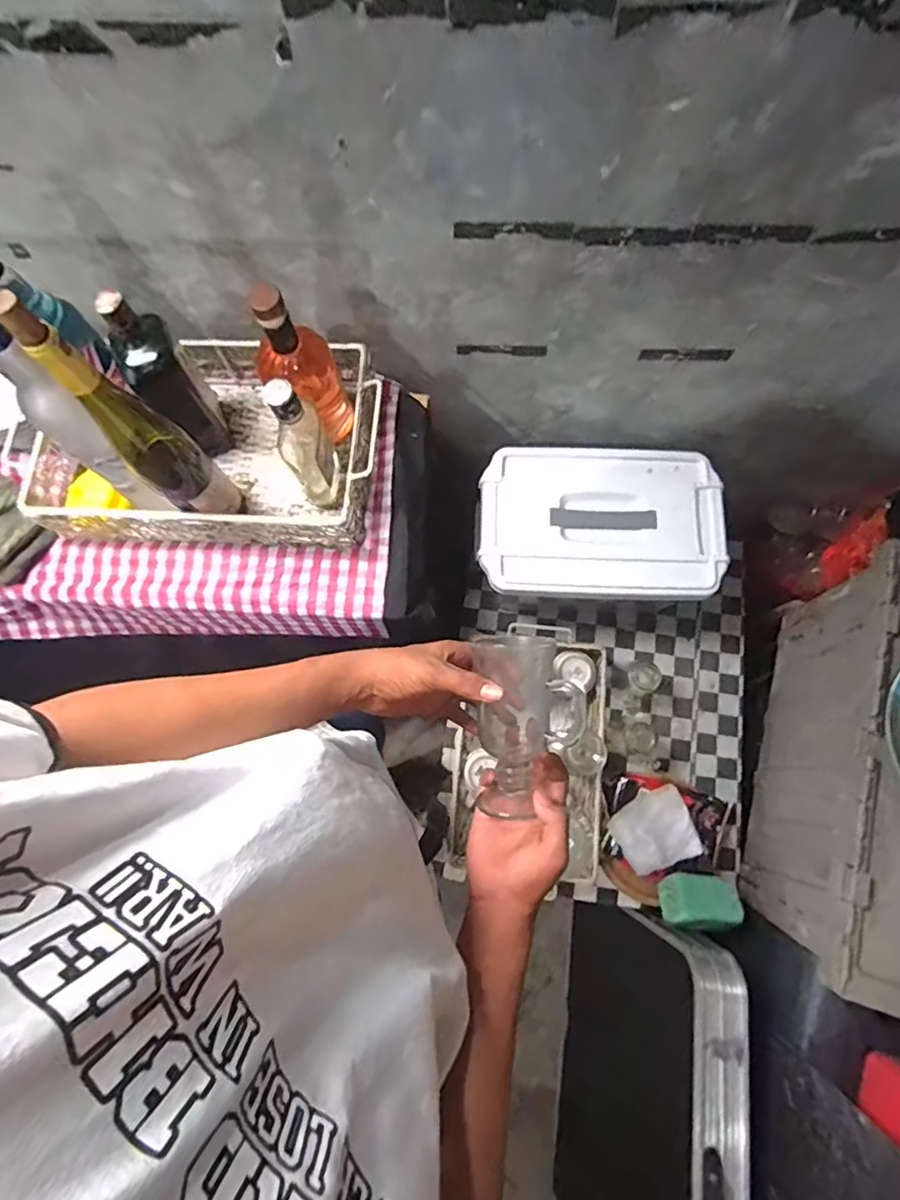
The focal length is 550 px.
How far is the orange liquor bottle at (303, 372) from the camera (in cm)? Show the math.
Edge pixels: (248, 297), (354, 411)
Actual size ≈ 19.1 cm
Size in pixels = √((354 − 248)² + (411 − 297)²) = 156 px
Depth = focal length × actual size / size in pixels = 550 × 19.1 / 156 = 67.3 cm
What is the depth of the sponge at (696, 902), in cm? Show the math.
Edge pixels: (658, 900), (744, 908)
Actual size ≈ 13.4 cm
Size in pixels = √((744 − 658)² + (908 − 900)²) = 86 px
Depth = focal length × actual size / size in pixels = 550 × 13.4 / 86 = 85.7 cm
